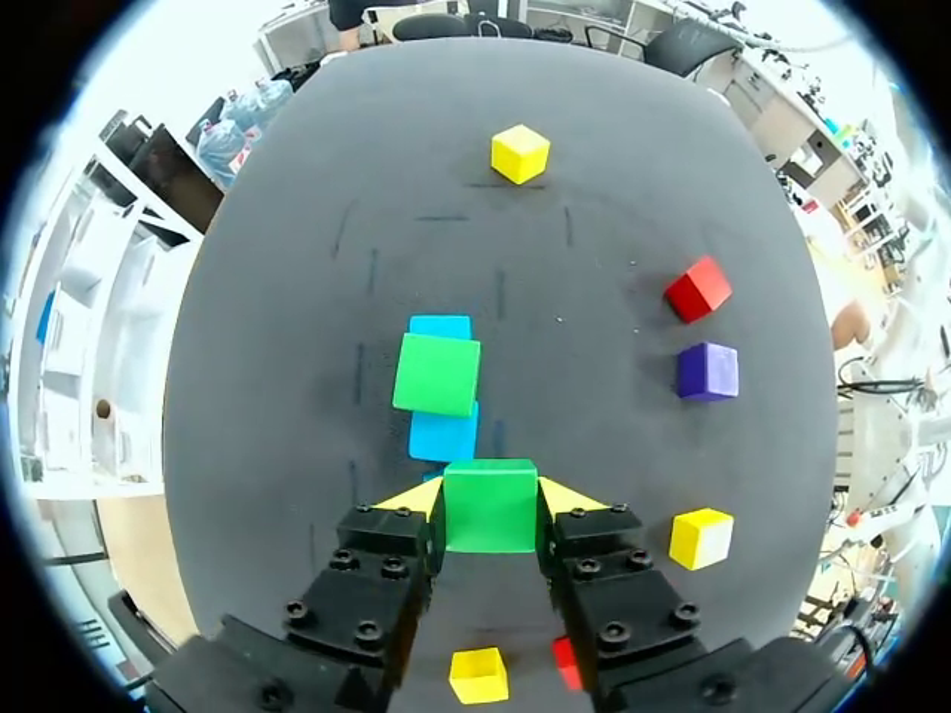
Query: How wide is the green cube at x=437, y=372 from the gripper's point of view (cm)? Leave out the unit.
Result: 3.1
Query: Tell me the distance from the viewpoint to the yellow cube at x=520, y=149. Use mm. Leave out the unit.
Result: 175
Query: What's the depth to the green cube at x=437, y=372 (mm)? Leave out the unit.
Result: 117
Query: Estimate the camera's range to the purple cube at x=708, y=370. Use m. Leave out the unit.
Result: 0.148
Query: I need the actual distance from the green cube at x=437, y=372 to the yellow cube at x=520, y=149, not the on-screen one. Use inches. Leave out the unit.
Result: 6.5
